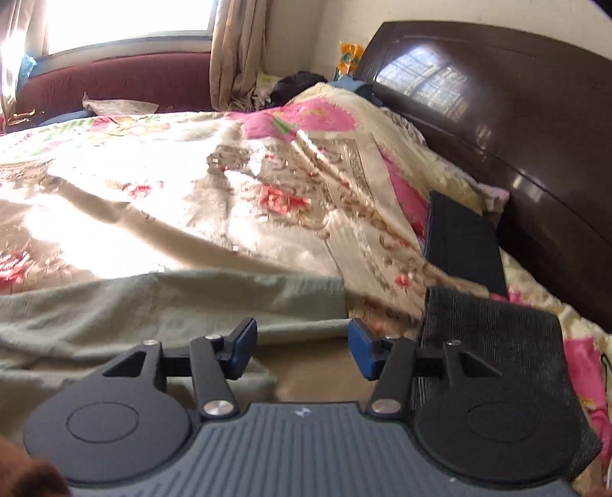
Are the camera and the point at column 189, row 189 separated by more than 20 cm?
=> Yes.
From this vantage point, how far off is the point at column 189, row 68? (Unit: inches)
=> 59.7
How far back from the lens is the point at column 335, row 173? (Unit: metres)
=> 0.533
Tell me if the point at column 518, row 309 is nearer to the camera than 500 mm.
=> Yes.
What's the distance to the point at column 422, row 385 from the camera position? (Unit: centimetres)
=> 19.4
